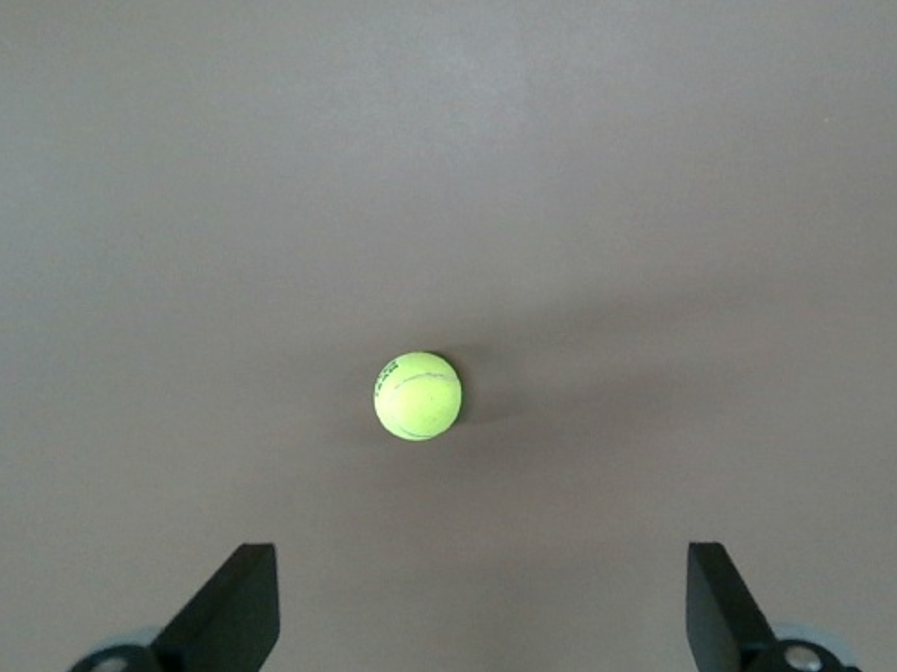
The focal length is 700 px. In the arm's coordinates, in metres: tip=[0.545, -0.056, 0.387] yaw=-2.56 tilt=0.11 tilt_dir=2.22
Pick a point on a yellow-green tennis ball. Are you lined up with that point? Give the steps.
Yellow-green tennis ball: pixel (418, 384)
Going straight down, the gripper lands at: (512, 274)
Gap right in the image ≈ -0.068 m
Gap up in the image ≈ -0.068 m
Image right, in the arm's axes = (cos(yaw), sin(yaw)) = (cos(-2.56), sin(-2.56)) = (-0.836, -0.549)
Image up, in the arm's axes = (-sin(yaw), cos(yaw)) = (0.549, -0.836)
Move = gap right * image right + gap up * image up = -0.068 * (-0.836, -0.549) + (-0.068) * (0.549, -0.836) = (0.020, 0.094) m
Target = tip + move = (0.545, -0.056) + (0.020, 0.094) = (0.565, 0.038) m
Distance to move = sqrt(0.020^2 + 0.094^2) = 0.096 m
Lined up (within 0.02 m)? 0.096 >= 0.02, so no
